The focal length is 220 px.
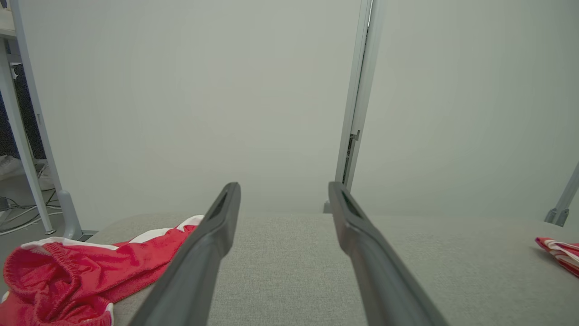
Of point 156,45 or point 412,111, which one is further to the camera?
point 412,111

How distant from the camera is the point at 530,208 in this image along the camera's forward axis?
2.890ft

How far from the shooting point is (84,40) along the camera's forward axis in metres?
0.60

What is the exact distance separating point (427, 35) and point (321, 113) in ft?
1.27

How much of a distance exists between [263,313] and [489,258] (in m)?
0.38

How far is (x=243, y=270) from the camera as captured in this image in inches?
11.84

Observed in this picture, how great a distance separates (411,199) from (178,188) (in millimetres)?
851

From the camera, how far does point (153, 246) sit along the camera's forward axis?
0.999 ft

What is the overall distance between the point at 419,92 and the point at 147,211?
1013 mm

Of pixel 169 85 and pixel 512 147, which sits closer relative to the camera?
pixel 169 85

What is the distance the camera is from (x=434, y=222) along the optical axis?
47.6 cm

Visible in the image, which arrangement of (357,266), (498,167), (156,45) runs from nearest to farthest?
(357,266), (156,45), (498,167)

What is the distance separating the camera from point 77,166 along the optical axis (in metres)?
0.72

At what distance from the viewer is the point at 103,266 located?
0.864 ft

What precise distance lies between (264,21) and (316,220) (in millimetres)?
561

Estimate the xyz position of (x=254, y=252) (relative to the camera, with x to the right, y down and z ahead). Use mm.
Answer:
(-54, 125, 336)

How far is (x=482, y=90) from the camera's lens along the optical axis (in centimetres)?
71.1

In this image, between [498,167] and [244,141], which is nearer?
[244,141]

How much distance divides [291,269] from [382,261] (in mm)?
268

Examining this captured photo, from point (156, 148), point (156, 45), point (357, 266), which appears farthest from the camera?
point (156, 148)

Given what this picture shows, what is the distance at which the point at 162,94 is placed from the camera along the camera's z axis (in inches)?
26.09

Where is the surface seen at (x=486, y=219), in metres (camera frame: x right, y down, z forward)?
(0.470, 0.116, 0.514)

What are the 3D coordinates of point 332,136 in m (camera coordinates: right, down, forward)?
(0.140, -0.117, 0.738)
